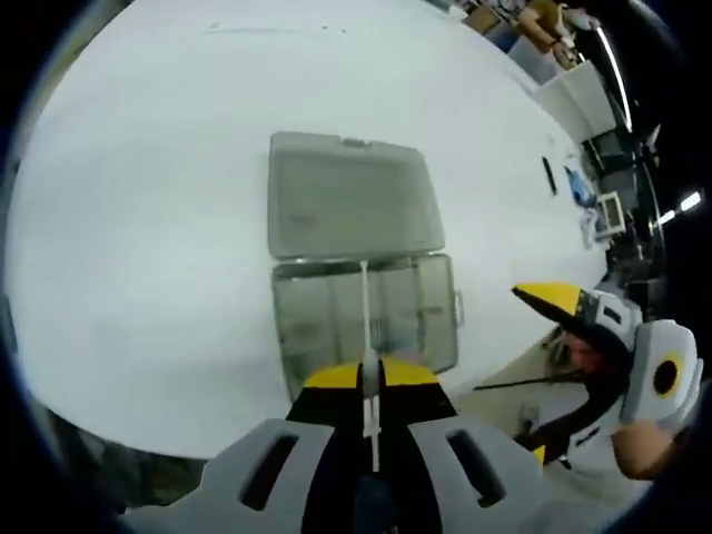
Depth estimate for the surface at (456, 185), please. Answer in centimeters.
30.7 centimeters
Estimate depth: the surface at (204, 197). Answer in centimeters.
17.7 centimeters
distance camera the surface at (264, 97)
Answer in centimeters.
20.9 centimeters
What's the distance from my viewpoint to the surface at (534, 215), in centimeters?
40.7 centimeters
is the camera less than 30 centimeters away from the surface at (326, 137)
Yes
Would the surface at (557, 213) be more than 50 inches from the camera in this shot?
No
